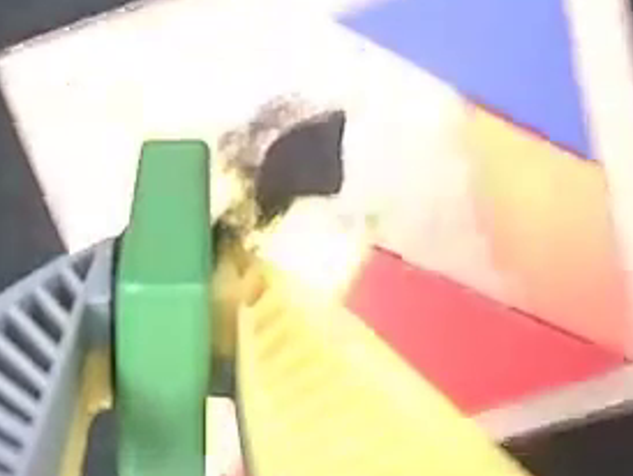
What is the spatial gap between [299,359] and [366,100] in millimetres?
109

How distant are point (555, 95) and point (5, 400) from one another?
14.7cm

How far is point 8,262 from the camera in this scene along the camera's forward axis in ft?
0.722

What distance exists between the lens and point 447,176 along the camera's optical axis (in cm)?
22.0

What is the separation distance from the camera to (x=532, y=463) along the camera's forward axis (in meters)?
0.261

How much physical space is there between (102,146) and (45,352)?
0.109m

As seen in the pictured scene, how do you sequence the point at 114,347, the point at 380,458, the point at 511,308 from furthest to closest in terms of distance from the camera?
the point at 511,308 > the point at 114,347 > the point at 380,458

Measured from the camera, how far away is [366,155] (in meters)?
0.216

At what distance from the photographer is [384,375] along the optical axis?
0.107 metres

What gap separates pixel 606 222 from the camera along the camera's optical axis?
0.751 feet

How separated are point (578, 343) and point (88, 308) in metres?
0.152

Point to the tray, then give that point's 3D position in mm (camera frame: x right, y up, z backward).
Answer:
[241,10], at (-14, 44, -200)

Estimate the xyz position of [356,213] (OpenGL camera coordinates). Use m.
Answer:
(0.008, 0.005, -0.221)

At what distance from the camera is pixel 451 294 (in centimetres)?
23.1

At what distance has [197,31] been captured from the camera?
201 mm

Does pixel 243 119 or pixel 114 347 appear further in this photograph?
pixel 243 119

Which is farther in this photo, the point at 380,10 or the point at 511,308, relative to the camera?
the point at 511,308

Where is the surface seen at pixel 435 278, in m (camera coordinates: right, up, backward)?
(0.025, -0.008, -0.228)
